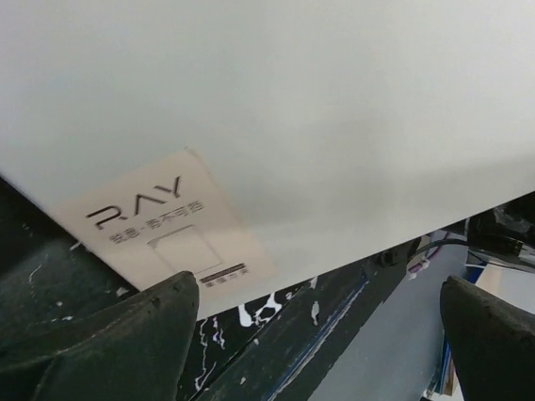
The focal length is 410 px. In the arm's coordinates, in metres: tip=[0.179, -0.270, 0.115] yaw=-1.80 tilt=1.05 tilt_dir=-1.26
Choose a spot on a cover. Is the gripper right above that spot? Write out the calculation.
Cover: at (328, 104)
Going straight down, the gripper lands at: (218, 244)
Gap right in the image ≈ 0.020 m
Gap up in the image ≈ 0.058 m
Image right, in the arm's axes = (cos(yaw), sin(yaw)) = (cos(-1.80), sin(-1.80)) = (-0.227, -0.974)
Image up, in the arm's axes = (-sin(yaw), cos(yaw)) = (0.974, -0.227)
Move = gap right × image right + gap up × image up = 0.020 × (-0.227, -0.974) + 0.058 × (0.974, -0.227) = (0.052, -0.033) m
Target = tip + move = (0.179, -0.270) + (0.052, -0.033) = (0.231, -0.303) m
Length of the move = √(0.052² + (-0.033)²) = 0.062 m
Lined up (within 0.02 m)? 0.062 ≥ 0.02, so no
